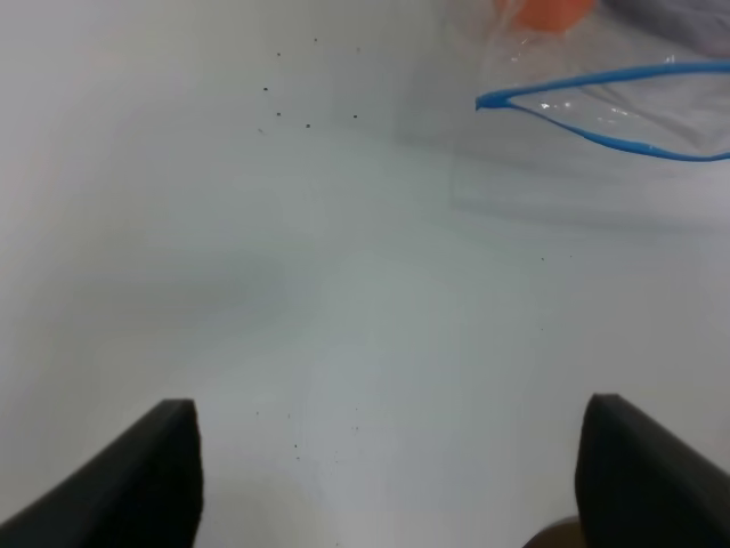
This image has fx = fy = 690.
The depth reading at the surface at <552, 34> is 517 mm.
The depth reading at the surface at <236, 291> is 442 mm.
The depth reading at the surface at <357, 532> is 395 mm.
